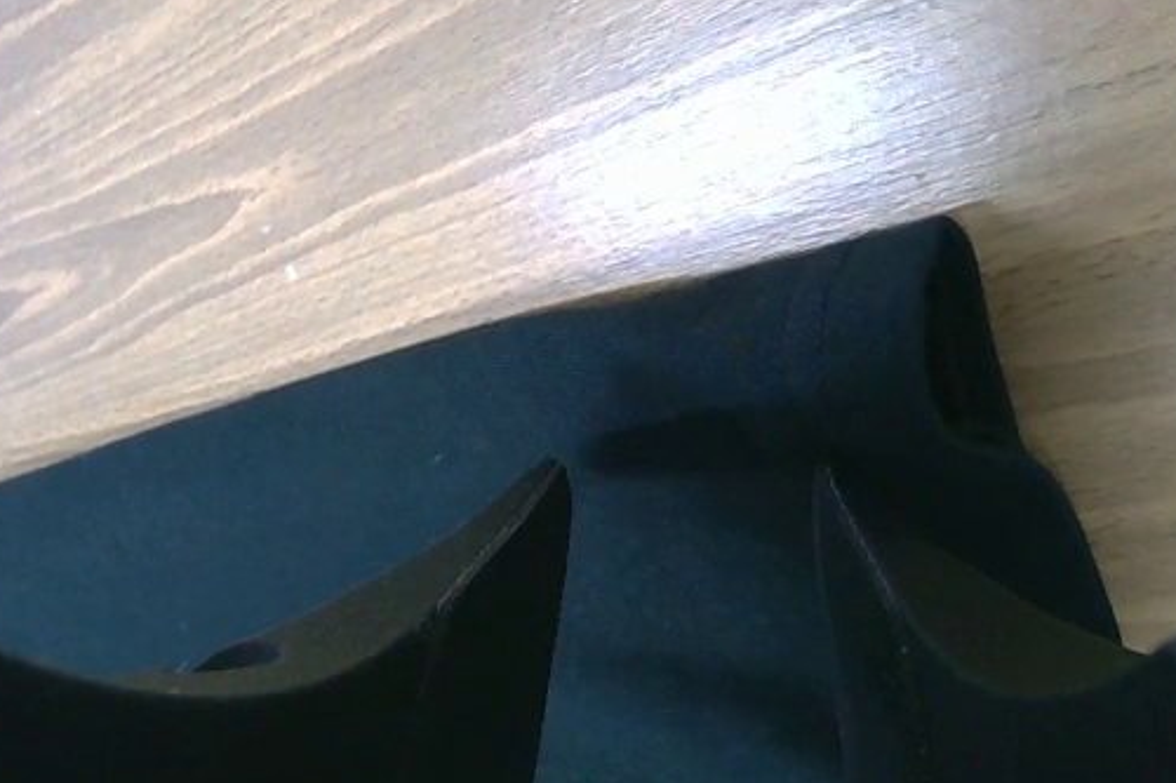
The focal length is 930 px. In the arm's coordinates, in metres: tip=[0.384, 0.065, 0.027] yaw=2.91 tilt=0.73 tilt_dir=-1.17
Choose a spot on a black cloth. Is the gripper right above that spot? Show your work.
Black cloth: pixel (695, 403)
Going straight down, the gripper lands at: (724, 452)
Offset right in the picture ≈ -0.004 m
Offset up in the picture ≈ 0.009 m
Picture right, in the arm's axes = (cos(yaw), sin(yaw)) = (cos(2.91), sin(2.91)) = (-0.973, 0.230)
Picture up, in the arm's axes = (-sin(yaw), cos(yaw)) = (-0.230, -0.973)
Move = offset right · picture right + offset up · picture up = -0.004 · (-0.973, 0.230) + 0.009 · (-0.230, -0.973) = (0.002, -0.010) m
New position = tip + move = (0.384, 0.065) + (0.002, -0.010) = (0.386, 0.055) m
Length of the move = √(0.002² + (-0.010)²) = 0.010 m
Lined up (within 0.02 m)? 0.010 < 0.02, so yes
